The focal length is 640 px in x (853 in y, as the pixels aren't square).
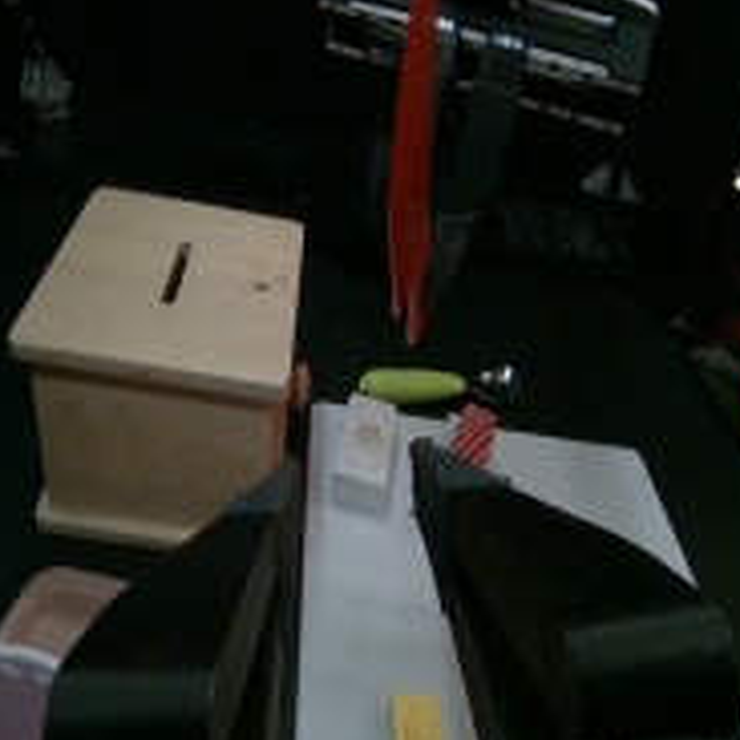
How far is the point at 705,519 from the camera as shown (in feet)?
1.616

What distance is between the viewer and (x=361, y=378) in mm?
507

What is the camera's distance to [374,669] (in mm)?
357

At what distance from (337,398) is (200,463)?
0.163 metres

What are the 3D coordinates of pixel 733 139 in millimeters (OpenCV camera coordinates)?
(483, -230, 857)

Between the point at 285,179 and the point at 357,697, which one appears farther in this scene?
the point at 285,179

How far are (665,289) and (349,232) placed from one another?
0.349 meters

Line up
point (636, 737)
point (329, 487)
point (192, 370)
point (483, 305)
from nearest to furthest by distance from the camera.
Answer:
point (636, 737) < point (192, 370) < point (329, 487) < point (483, 305)

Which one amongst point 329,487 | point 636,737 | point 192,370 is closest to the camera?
point 636,737

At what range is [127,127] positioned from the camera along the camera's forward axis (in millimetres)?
749

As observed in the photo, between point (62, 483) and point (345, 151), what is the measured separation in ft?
1.339

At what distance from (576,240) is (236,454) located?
0.554 m

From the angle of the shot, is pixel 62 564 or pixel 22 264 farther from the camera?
pixel 22 264

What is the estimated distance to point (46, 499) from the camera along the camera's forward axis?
376mm

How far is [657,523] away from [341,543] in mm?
241

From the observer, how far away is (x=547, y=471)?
491 mm

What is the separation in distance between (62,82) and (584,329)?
24.83 inches

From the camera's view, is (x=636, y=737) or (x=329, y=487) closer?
(x=636, y=737)

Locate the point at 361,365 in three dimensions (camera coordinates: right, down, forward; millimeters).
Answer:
(-7, -2, 537)

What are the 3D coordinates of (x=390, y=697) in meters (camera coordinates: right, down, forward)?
(0.011, 0.135, 0.348)

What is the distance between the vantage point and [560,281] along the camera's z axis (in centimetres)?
69.6

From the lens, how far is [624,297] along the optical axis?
698mm

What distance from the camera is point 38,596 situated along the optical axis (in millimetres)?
334
